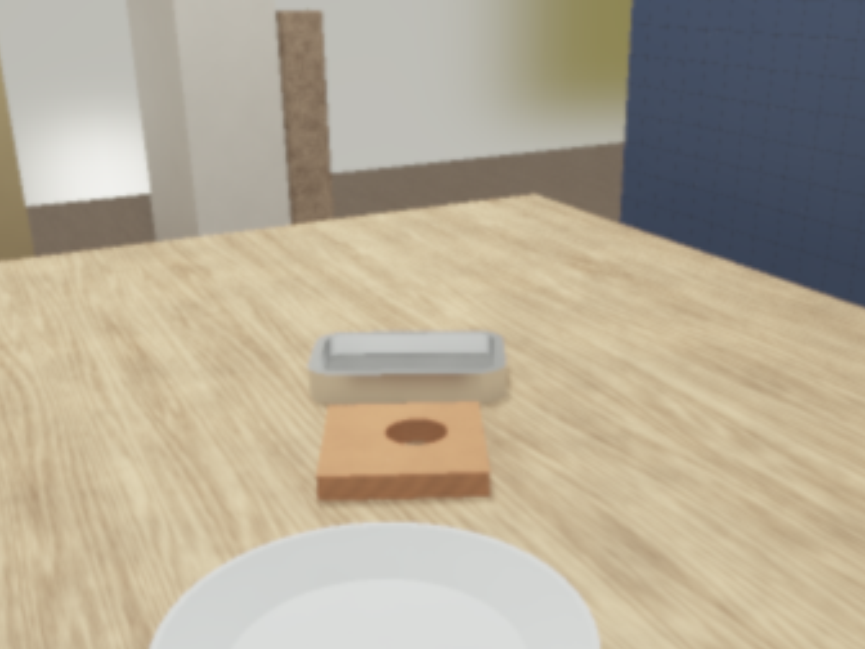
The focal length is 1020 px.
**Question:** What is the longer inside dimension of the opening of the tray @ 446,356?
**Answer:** 11.4 cm.

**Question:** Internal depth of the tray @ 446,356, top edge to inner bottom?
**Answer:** 1.4 cm.

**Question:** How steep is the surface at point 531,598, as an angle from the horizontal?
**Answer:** 31°.

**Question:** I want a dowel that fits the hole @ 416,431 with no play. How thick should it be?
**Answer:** 3.5 cm.

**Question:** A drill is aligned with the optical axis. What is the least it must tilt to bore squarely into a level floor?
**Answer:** 71°.

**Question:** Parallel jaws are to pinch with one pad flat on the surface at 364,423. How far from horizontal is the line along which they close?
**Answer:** 90°.

